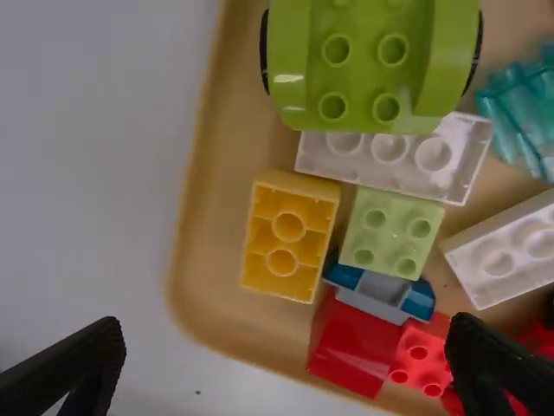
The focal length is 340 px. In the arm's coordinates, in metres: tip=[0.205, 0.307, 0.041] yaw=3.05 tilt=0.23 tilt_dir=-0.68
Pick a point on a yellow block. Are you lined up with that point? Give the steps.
Yellow block: pixel (290, 236)
Where the gripper would land: (308, 255)
Offset right in the picture ~ -0.008 m
Offset up in the picture ~ 0.008 m
Picture right, in the arm's axes = (cos(yaw), sin(yaw)) = (cos(3.05), sin(3.05)) = (-0.996, 0.091)
Picture up, in the arm's axes = (-sin(yaw), cos(yaw)) = (-0.091, -0.996)
Move = offset right * picture right + offset up * picture up = -0.008 * (-0.996, 0.091) + 0.008 * (-0.091, -0.996) = (0.007, -0.009) m
New position = tip + move = (0.205, 0.307) + (0.007, -0.009) = (0.212, 0.298) m
Length of the move = sqrt(0.007**2 + (-0.009)**2) = 0.011 m
Lined up (within 0.02 m)? 0.011 < 0.02, so yes
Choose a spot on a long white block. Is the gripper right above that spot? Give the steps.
Long white block: pixel (395, 157)
Where the gripper would land: (308, 255)
Offset right in the picture ~ 0.031 m
Offset up in the picture ~ 0.040 m
Picture right, in the arm's axes = (cos(yaw), sin(yaw)) = (cos(3.05), sin(3.05)) = (-0.996, 0.091)
Picture up, in the arm's axes = (-sin(yaw), cos(yaw)) = (-0.091, -0.996)
Move = offset right * picture right + offset up * picture up = 0.031 * (-0.996, 0.091) + 0.040 * (-0.091, -0.996) = (-0.035, -0.037) m
New position = tip + move = (0.205, 0.307) + (-0.035, -0.037) = (0.170, 0.270) m
Length of the move = sqrt((-0.035)**2 + (-0.037)**2) = 0.051 m
Lined up (within 0.02 m)? 0.051 >= 0.02, so no
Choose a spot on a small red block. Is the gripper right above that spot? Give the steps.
Small red block: pixel (421, 357)
Where the gripper would land: (308, 255)
Offset right in the picture ~ 0.052 m
Offset up in the picture ~ -0.051 m
Picture right, in the arm's axes = (cos(yaw), sin(yaw)) = (cos(3.05), sin(3.05)) = (-0.996, 0.091)
Picture up, in the arm's axes = (-sin(yaw), cos(yaw)) = (-0.091, -0.996)
Move = offset right * picture right + offset up * picture up = 0.052 * (-0.996, 0.091) + (-0.051) * (-0.091, -0.996) = (-0.047, 0.056) m
New position = tip + move = (0.205, 0.307) + (-0.047, 0.056) = (0.158, 0.363) m
Length of the move = sqrt((-0.047)**2 + 0.056**2) = 0.073 m
Lined up (within 0.02 m)? 0.073 >= 0.02, so no
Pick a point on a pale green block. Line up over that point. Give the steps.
Pale green block: pixel (393, 232)
Where the gripper would land: (308, 255)
Offset right in the picture ~ 0.033 m
Offset up in the picture ~ 0.011 m
Picture right, in the arm's axes = (cos(yaw), sin(yaw)) = (cos(3.05), sin(3.05)) = (-0.996, 0.091)
Picture up, in the arm's axes = (-sin(yaw), cos(yaw)) = (-0.091, -0.996)
Move = offset right * picture right + offset up * picture up = 0.033 * (-0.996, 0.091) + 0.011 * (-0.091, -0.996) = (-0.034, -0.008) m
New position = tip + move = (0.205, 0.307) + (-0.034, -0.008) = (0.171, 0.299) m
Length of the move = sqrt((-0.034)**2 + (-0.008)**2) = 0.035 m
Already lined up (within 0.02 m)? 0.035 >= 0.02, so no
